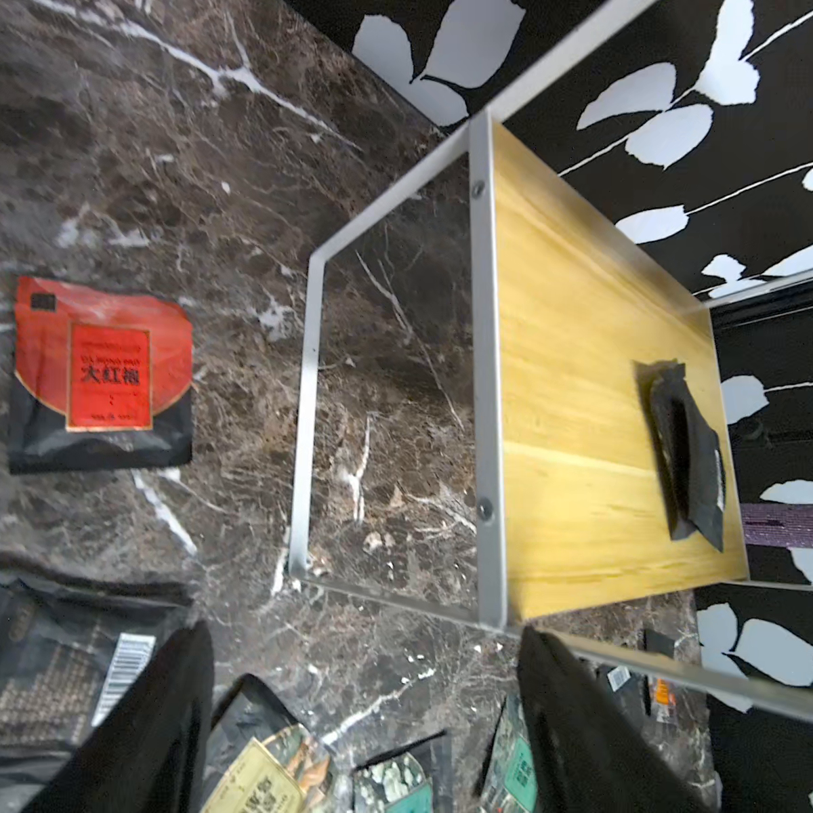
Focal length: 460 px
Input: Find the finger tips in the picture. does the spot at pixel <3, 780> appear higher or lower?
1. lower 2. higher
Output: 1. lower
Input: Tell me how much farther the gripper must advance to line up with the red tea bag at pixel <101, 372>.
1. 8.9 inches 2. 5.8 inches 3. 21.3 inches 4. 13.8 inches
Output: 2. 5.8 inches
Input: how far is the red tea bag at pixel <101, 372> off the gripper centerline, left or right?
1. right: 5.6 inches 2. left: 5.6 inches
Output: 2. left: 5.6 inches
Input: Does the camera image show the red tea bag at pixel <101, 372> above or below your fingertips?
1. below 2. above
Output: 2. above
